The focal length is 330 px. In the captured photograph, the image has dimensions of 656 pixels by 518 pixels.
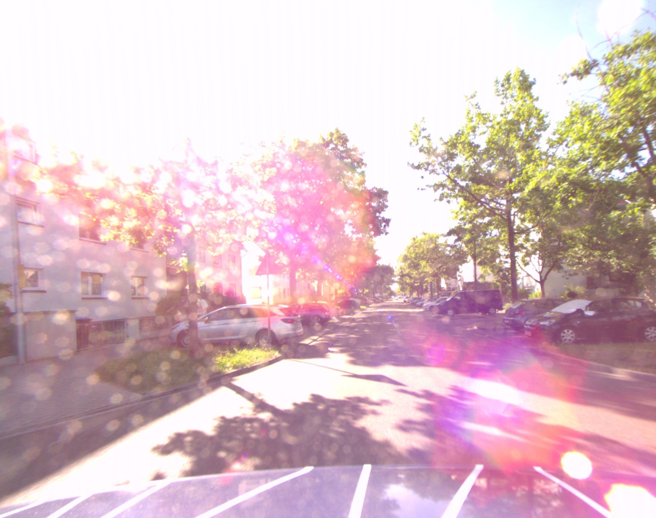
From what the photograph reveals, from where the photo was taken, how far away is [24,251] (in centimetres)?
1497

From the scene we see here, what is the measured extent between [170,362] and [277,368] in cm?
302

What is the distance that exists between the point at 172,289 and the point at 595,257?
25.8 metres

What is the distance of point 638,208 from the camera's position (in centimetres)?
684

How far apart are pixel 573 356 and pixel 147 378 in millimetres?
10328

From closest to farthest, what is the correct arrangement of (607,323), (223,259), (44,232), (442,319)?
(607,323)
(44,232)
(442,319)
(223,259)

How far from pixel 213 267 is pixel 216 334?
1935 cm

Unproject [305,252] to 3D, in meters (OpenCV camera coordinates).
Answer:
(-1.49, -0.42, 25.84)

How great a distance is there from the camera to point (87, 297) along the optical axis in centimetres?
1772

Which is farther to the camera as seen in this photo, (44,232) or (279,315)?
(44,232)

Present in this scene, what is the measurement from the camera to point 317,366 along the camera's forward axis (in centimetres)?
825

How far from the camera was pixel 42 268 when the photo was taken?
1556 cm

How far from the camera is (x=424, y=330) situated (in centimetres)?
1550

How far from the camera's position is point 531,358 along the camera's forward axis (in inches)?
328

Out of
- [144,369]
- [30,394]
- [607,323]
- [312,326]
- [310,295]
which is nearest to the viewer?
[30,394]

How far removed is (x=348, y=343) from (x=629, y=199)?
30.4ft

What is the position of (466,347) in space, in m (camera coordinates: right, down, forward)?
(4.63, 2.92, 10.27)

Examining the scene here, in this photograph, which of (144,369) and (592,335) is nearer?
(144,369)

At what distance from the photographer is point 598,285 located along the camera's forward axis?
25195 mm

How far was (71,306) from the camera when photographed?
1662 centimetres

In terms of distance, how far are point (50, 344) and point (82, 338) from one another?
1.12 m

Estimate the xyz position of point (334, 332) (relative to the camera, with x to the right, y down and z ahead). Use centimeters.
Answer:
(44, 384, 1703)
